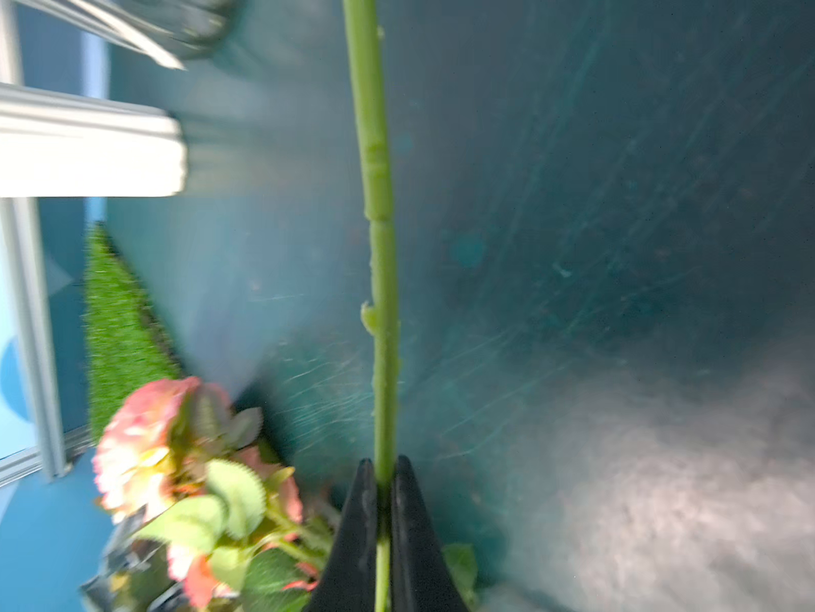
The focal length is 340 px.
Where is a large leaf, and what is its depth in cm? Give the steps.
Location: (232, 481)
Endpoints: (223, 459), (254, 530)
Apparent span = √((254 - 223)² + (530 - 459)²) = 77 px
Actual span ≈ 4.1 cm
Depth = focal length · actual span / apparent span = 340 · 4.1 / 77 = 18.1 cm
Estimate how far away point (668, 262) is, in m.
0.091
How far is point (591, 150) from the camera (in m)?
0.098
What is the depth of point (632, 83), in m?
0.090
